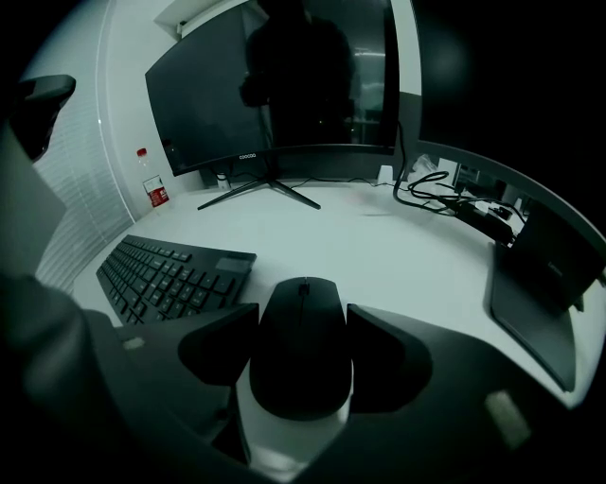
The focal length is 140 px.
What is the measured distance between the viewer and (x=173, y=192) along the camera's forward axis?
0.552 m

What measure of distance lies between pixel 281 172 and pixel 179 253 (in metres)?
0.355

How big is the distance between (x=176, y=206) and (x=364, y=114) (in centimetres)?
60.7

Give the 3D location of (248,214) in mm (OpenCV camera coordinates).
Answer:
(-112, -52, 277)

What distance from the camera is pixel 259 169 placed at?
407 mm

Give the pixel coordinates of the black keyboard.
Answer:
(170, 274)

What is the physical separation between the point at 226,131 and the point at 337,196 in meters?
0.292

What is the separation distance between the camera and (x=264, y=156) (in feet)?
0.900

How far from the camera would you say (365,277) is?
0.478ft

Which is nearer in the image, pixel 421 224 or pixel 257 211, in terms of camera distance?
pixel 421 224

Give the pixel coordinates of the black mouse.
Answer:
[304, 365]

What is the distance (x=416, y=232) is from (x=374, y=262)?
10.8 cm

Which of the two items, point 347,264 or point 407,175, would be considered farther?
point 407,175

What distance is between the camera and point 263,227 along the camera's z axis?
0.770 feet

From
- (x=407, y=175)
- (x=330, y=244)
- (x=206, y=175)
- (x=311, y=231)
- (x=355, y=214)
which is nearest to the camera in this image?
(x=330, y=244)

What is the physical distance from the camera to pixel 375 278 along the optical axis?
14.3cm

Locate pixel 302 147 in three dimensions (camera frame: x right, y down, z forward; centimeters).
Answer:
(-0.3, -17.7, 24.8)

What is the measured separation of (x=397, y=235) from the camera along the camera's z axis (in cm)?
19.2

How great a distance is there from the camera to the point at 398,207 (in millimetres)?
256
